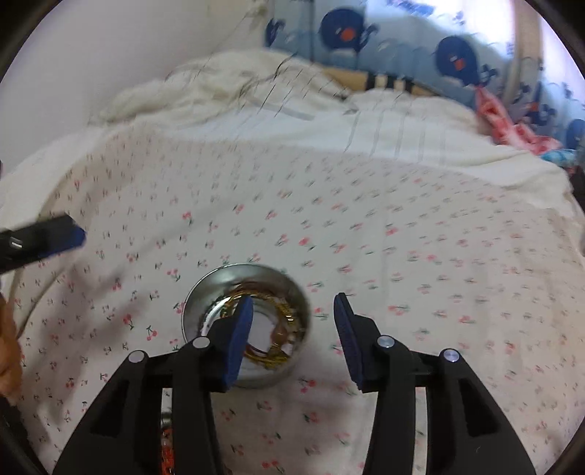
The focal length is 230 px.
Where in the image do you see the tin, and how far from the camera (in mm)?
[277,292], 192 mm

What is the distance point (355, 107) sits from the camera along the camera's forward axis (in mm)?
581

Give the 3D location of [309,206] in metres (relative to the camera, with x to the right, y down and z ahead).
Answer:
(0.021, -0.052, 0.298)

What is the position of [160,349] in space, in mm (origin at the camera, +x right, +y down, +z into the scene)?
(-126, 99, 170)

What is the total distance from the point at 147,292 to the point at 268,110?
22.33 inches

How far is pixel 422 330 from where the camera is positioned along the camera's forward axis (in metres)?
0.174

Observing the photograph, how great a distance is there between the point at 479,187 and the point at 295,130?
406 millimetres

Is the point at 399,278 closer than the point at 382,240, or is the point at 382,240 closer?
the point at 399,278

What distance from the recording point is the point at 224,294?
0.191 metres

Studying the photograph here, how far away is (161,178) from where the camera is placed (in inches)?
13.63

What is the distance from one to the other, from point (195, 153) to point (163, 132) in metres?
0.166

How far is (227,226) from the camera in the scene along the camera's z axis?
10.84 inches

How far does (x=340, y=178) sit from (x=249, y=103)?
18.76 inches

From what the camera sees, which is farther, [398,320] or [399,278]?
[399,278]

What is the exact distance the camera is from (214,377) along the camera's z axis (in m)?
0.063

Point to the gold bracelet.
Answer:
[285, 311]

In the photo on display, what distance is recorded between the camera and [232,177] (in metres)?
0.343

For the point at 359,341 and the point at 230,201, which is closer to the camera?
the point at 359,341

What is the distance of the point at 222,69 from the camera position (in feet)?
1.864
